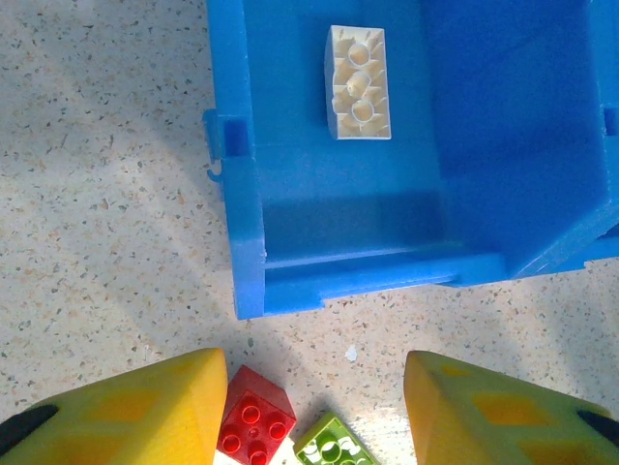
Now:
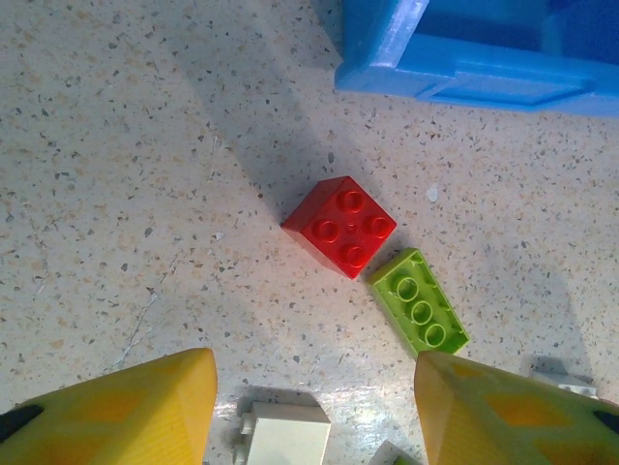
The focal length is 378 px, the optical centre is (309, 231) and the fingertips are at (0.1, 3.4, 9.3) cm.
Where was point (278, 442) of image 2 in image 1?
out of view
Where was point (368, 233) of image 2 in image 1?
[268, 437]
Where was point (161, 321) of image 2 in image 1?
out of view
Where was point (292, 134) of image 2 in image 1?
[213, 329]
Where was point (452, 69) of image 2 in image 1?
[315, 301]
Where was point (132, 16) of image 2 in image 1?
[68, 264]
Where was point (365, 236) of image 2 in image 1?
[266, 439]
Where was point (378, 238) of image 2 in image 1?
[276, 440]
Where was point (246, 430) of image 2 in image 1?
out of view
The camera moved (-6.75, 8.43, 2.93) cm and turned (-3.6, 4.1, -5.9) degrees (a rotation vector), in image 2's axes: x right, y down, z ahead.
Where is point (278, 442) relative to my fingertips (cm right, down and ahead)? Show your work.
In image 1: out of view, so can't triangulate
Depth by eye: about 18.0 cm
Right of the camera = (x - centre x) * depth / focal length = (278 - 309) * 18.0 / 378 = -1.5 cm
Down from the camera = (y - centre y) * depth / focal length = (442 - 231) * 18.0 / 378 = 10.0 cm
Offset = (right, down, depth) - fingertips = (-1.5, 10.0, 18.0) - (0.1, 3.4, 9.3) = (-1.6, 6.6, 8.7) cm
Between the fingers? no
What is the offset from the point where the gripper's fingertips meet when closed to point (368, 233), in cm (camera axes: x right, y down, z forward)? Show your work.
In image 1: (268, 437)
Lens distortion: small
With the camera's turn undone = (268, 437) rotated by (3.6, -4.1, 5.9) degrees = (223, 403)
Shift in y = 403 - 233 = 170 px
Pixels from centre = 403 - 231 = 172 px
Depth = (focal length * move down - pixels from centre * move ahead) / shift = (378 * 8.43 - 172 * 2.93) / 170 = (3186.54 - 503.96) / 170 = 2682.58 / 170 = 15.8 cm
Right of the camera = (x - centre x) * depth / focal length = (368 - 309) * 15.8 / 378 = 2.5 cm
Down from the camera = (y - centre y) * depth / focal length = (233 - 231) * 15.8 / 378 = 0.1 cm
Offset = (right, down, depth) - fingertips = (2.5, 0.1, 15.8) - (0.1, 3.4, 9.3) = (2.4, -3.3, 6.5) cm
Between the fingers? no
